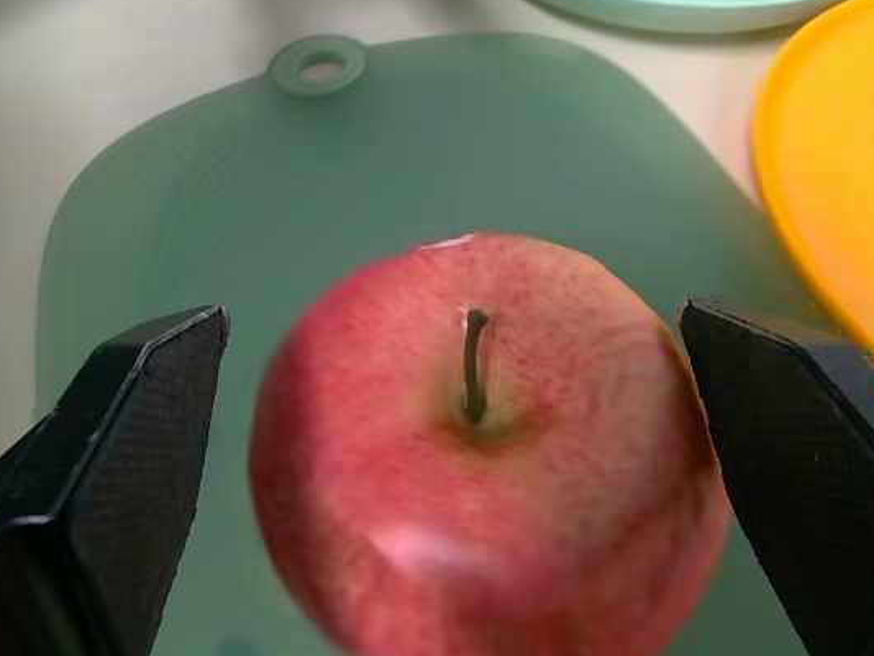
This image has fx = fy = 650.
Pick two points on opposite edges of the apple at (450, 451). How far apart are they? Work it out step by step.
Actual span ≈ 6.8 cm
Opposite edges: (250, 451), (712, 451)
Span in pixels = 712 − 250 = 462 px
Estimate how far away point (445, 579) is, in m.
0.08
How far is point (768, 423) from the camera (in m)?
0.07
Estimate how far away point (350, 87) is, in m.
0.24
